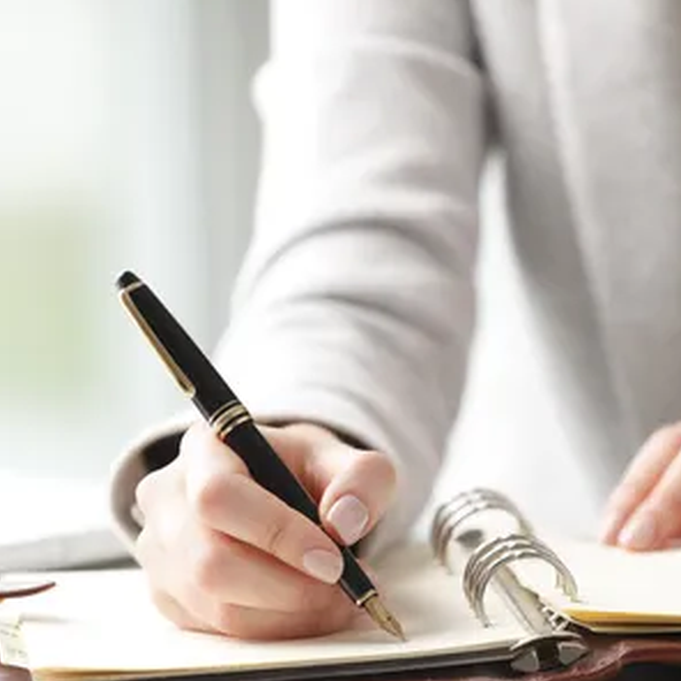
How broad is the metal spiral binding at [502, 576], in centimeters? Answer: 3.0 centimeters.
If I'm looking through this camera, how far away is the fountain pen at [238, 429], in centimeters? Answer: 95.3 centimeters.
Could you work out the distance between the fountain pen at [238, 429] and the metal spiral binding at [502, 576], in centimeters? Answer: 9.3 centimeters.
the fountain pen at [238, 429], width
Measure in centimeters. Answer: 1.1 centimeters.
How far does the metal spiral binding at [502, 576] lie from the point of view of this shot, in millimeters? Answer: 962 millimeters.
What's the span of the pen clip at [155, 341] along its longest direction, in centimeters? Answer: 3.8 centimeters.
